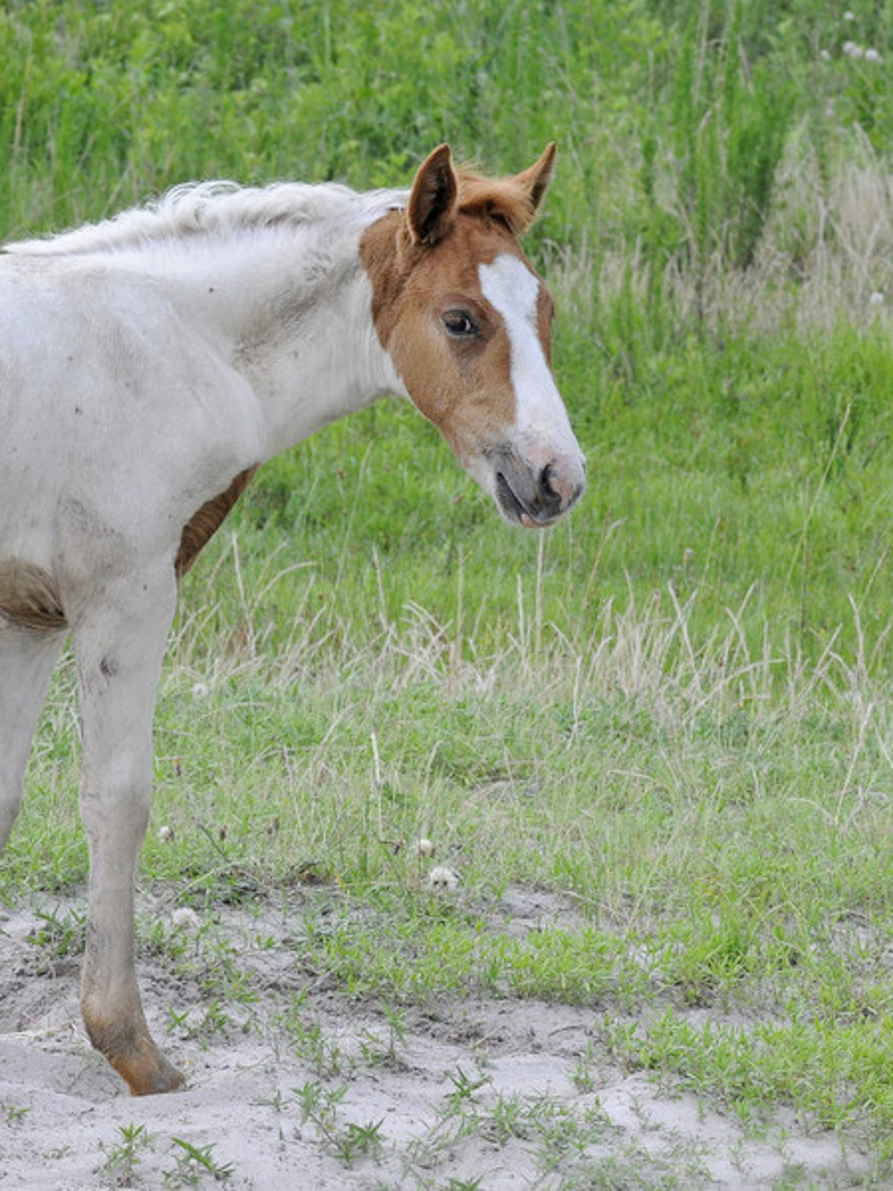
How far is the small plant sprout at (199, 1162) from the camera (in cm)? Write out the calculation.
Edges: (166, 1173), (232, 1173)
True size ≈ 13.1 cm
Apparent size = 232 - 166 = 66 px
Focal length ≈ 3700 px
Distance = focal length * true size / apparent size = 3700 * 13.1 / 66 = 734.4 cm
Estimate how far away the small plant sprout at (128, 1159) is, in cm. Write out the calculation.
Edges: (137, 1125), (113, 1186)
True size ≈ 13.4 cm
Apparent size = sqrt((137 - 113)^2 + (1186 - 1125)^2) = 66 px
Distance = focal length * true size / apparent size = 3700 * 13.4 / 66 = 751.2 cm
